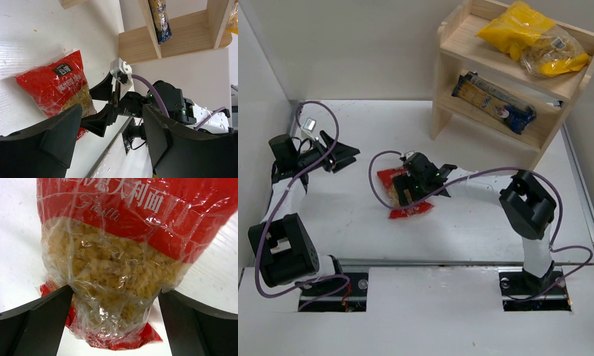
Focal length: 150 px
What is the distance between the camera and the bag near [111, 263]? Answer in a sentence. The range from the camera to the bag near [111, 263] is 11.1 cm.
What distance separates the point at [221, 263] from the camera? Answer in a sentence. The point at [221, 263] lies at roughly 14.9 cm from the camera.
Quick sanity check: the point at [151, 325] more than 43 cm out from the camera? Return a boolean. false
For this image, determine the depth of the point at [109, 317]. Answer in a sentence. The camera is separated from the point at [109, 317] by 12.3 cm.
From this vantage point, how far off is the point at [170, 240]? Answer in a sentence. Seen from the camera, the point at [170, 240] lies at a depth of 10.6 cm.
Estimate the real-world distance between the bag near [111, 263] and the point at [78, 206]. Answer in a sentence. The distance from the bag near [111, 263] to the point at [78, 206] is 4.7 cm.
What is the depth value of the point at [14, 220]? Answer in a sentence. The estimated depth of the point at [14, 220] from the camera is 17.7 cm.
